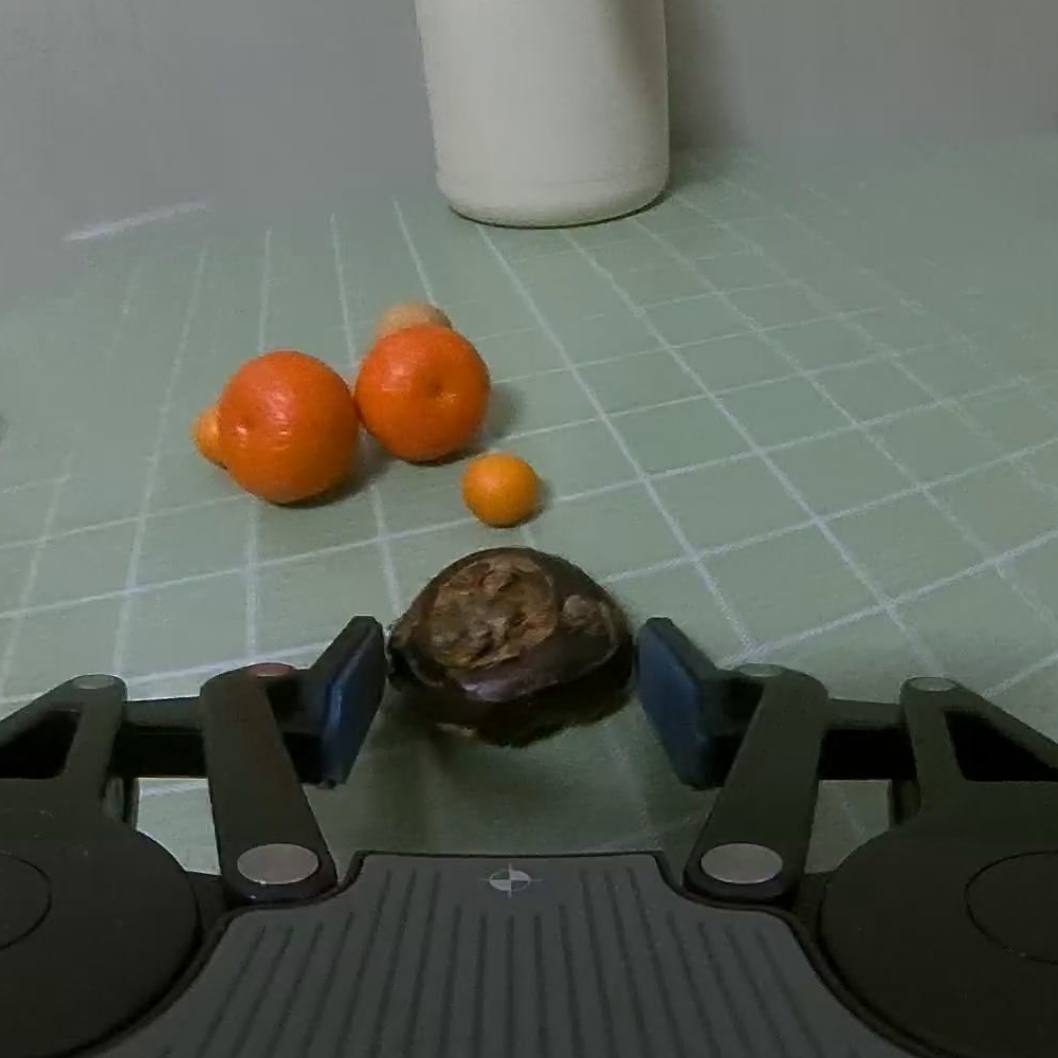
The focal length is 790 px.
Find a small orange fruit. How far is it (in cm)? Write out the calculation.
Location: (502, 490)
Endpoints: (460, 490), (542, 490)
Apparent size = 542 - 460 = 82 px
Actual size: about 2.2 cm
Depth = focal length * actual size / apparent size = 790 * 2.2 / 82 = 21.2 cm
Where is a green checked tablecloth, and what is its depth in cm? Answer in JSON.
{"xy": [882, 403], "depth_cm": 24.8}
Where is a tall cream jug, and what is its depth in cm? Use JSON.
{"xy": [539, 22], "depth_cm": 33.4}
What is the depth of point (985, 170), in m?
0.46
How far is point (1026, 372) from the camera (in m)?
0.25
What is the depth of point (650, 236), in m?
0.38
